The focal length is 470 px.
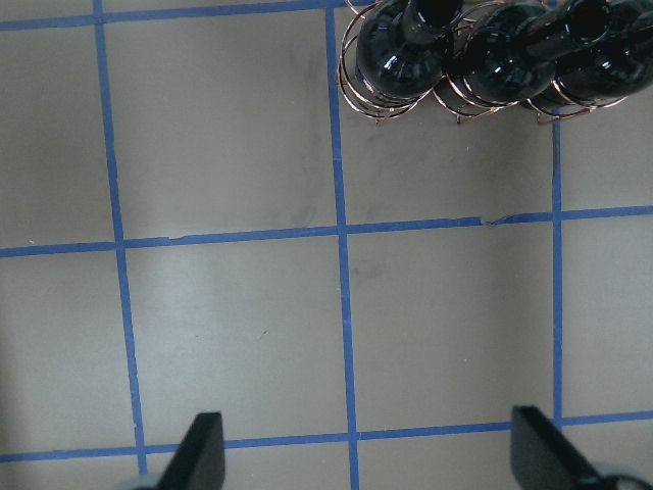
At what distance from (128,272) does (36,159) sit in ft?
0.505

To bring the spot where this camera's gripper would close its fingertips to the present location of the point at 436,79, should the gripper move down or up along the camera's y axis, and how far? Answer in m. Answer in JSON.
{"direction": "up", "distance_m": 0.184}

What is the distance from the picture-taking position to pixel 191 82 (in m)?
0.499

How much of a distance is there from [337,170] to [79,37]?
0.305m

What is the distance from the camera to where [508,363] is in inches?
21.13

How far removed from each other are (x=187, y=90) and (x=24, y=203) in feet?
0.709

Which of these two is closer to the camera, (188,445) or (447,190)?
(188,445)

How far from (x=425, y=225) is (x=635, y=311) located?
0.260 m

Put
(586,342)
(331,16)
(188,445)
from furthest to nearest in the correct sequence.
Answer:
1. (586,342)
2. (331,16)
3. (188,445)

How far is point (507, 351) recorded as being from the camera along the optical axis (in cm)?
53.5

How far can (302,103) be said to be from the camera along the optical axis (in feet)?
1.650

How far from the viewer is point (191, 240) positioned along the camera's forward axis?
0.517 metres

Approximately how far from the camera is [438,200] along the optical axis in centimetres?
51.6

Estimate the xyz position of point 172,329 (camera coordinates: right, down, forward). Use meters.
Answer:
(-0.179, 0.098, 0.527)

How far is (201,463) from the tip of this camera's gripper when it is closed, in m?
0.060

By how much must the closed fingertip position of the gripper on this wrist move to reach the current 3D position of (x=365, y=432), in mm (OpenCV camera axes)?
(27, 159, 383)

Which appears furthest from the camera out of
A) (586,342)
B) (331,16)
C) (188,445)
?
(586,342)

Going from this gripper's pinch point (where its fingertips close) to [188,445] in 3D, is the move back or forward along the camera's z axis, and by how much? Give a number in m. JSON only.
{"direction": "back", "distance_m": 0.037}

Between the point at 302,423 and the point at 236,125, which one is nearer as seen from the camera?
the point at 236,125

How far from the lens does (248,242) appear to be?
0.518 metres

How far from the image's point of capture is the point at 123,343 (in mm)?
528

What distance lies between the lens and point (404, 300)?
52.7cm

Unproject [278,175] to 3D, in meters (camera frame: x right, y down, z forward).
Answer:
(-0.059, -0.072, 0.511)

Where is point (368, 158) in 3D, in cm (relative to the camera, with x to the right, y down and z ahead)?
(3.9, -9.0, 51.0)

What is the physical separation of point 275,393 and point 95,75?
0.398 meters

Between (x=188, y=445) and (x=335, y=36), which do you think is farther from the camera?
(x=335, y=36)

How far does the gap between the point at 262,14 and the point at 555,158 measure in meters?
0.349
